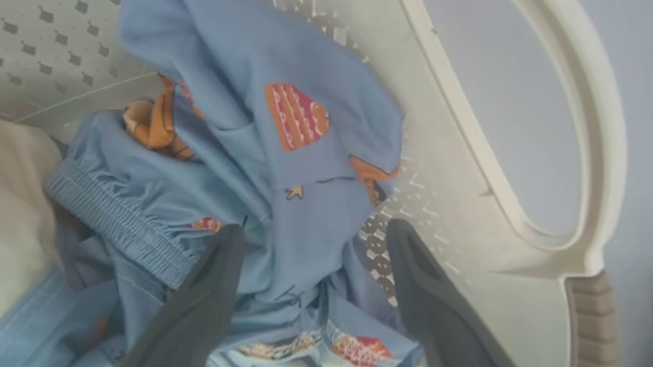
> Camera-to-spot at 549,203 range in mm?
The camera is 283 mm from the spot at 549,203.
> From the viewpoint of this shot, is the spot at 544,154 under 100 mm away? True or false?
false
> the depth at the spot at 541,111 in mm?
It's roughly 289 mm from the lens.
> From the camera, how far is the spot at 638,99 in mm?
It's about 323 mm away.
> 200 mm: is the spot at 160,168 farther than that from the camera? True or false?
false
> I'm wondering how far the spot at 160,168 is from the spot at 549,203. (Unit: mm)
273 mm or so.
> Is the spot at 645,22 set back farther from the camera than the spot at 179,205? True or false?
true
